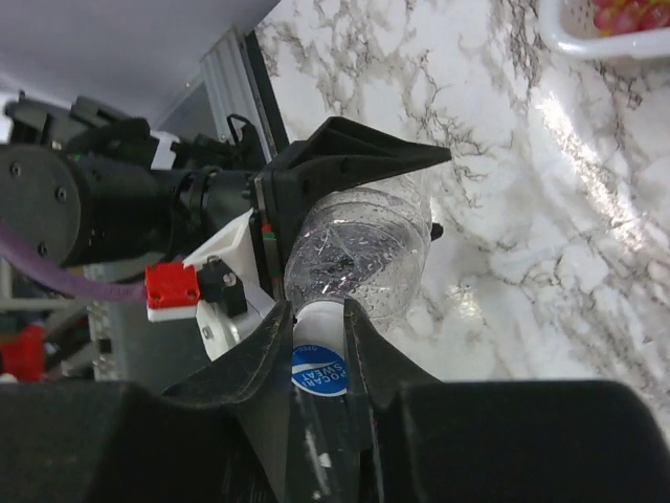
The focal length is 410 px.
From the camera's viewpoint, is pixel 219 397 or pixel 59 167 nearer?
pixel 219 397

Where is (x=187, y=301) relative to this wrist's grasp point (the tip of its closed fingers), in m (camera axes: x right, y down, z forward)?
(-0.050, -0.002, 0.005)

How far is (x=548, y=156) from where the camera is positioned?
38.8 cm

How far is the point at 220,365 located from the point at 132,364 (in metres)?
0.788

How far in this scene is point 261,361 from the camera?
0.300 feet

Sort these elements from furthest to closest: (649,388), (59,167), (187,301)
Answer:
(649,388) > (59,167) > (187,301)

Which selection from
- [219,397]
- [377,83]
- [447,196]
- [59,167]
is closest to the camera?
[219,397]

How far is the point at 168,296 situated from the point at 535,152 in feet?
1.210

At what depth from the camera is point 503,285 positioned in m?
0.401

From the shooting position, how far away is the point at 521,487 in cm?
2.9

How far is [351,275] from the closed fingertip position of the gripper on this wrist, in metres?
0.037

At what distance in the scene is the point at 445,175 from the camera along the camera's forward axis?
17.55 inches

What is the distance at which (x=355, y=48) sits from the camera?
534mm

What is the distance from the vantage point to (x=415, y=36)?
1.589 ft

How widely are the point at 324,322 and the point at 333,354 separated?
0.45 inches

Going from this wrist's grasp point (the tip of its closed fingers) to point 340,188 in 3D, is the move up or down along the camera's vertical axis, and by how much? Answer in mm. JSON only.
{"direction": "up", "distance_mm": 53}

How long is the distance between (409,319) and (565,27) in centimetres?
29.8

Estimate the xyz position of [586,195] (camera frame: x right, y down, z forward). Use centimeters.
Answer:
(22.4, -5.2, 36.6)

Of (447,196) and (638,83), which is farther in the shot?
(447,196)

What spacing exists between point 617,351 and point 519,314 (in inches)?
3.21

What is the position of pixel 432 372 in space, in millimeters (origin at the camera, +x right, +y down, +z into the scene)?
(100, 125, 433)

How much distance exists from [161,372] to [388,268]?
0.643 m

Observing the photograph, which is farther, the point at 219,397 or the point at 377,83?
the point at 377,83

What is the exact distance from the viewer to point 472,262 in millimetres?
420

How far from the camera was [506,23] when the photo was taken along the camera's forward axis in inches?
16.62

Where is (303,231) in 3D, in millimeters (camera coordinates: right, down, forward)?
(-17, -11, 201)

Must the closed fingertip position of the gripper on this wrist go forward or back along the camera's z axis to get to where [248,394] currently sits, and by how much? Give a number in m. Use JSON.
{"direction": "back", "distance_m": 0.076}
